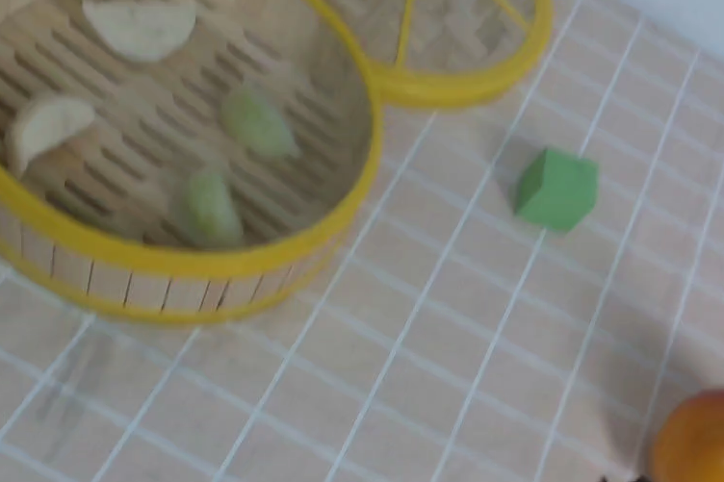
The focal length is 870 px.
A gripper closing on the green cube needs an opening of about 4.7 cm.
